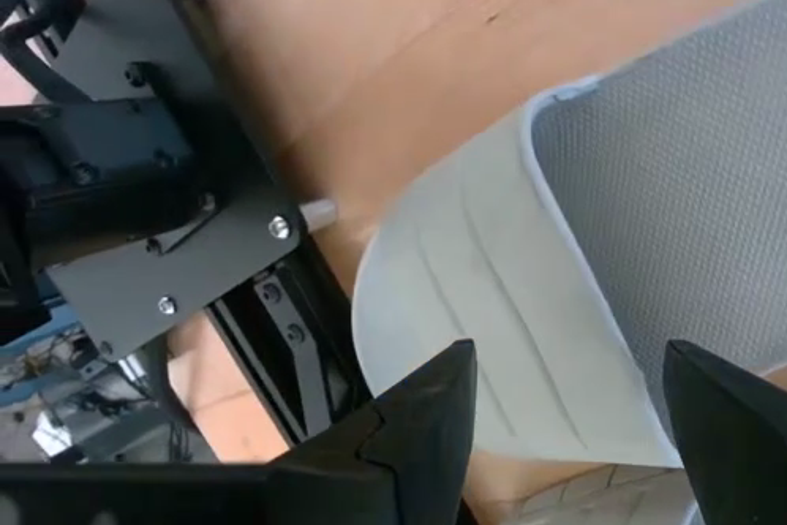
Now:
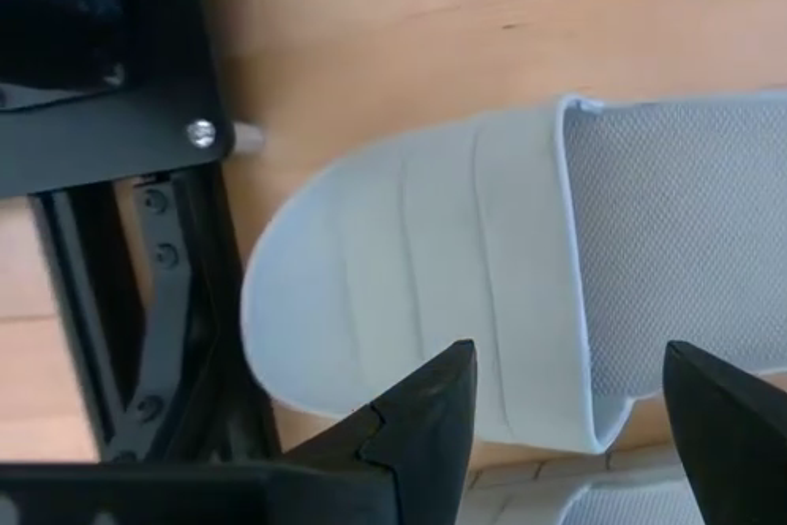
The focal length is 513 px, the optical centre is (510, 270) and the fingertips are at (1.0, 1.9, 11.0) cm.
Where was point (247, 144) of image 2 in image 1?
[319, 221]
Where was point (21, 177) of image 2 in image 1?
[187, 300]
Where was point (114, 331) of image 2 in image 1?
[288, 396]
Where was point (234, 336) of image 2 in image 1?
[364, 387]
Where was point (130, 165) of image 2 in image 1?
[245, 269]
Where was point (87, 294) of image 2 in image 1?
[263, 373]
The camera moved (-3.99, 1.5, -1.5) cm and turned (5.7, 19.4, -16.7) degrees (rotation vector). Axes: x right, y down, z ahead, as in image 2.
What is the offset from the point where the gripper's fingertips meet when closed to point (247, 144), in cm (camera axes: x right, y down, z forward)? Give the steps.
Match in image 1: (319, 221)
Lens distortion: small
Without the rotation = (319, 221) rotated by (-5.7, -19.4, 16.7) degrees = (110, 175)
Parallax in x = 110 - 247 = -137 px
Pixels from centre = 110 - 510 = -400 px
Depth = (focal length * move right - pixels from centre * move ahead) / parallax = (513 * (-3.99) - (-400) * (-1.5)) / (-137) = (-2046.87 - 600) / (-137) = -2646.87 / (-137) = 19.3 cm
Right of the camera = (x - centre x) * depth / focal length = (247 - 510) * 19.3 / 513 = -9.9 cm
Down from the camera = (y - centre y) * depth / focal length = (144 - 270) * 19.3 / 513 = -4.7 cm
Offset = (right, down, depth) - fingertips = (-9.9, -4.7, 19.3) - (1.0, 1.9, 11.0) = (-10.9, -6.6, 8.3) cm
Between the fingers? no
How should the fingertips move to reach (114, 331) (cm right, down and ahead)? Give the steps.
Match in image 1: (288, 396)
Lens distortion: small
Without the rotation = (288, 396) rotated by (-5.7, -19.4, 16.7) degrees = (-22, 372)
Parallax in x = -22 - 114 = -136 px
Pixels from centre = -22 - 510 = -532 px
Depth = (focal length * move right - pixels from centre * move ahead) / parallax = (513 * (-3.99) - (-532) * (-1.5)) / (-136) = (-2046.87 - 798) / (-136) = -2844.87 / (-136) = 20.9 cm
Right of the camera ~ -16.3 cm
Down from the camera ~ 2.5 cm
Offset = (right, down, depth) - fingertips = (-16.3, 2.5, 20.9) - (1.0, 1.9, 11.0) = (-17.3, 0.6, 9.9) cm
Between the fingers? no
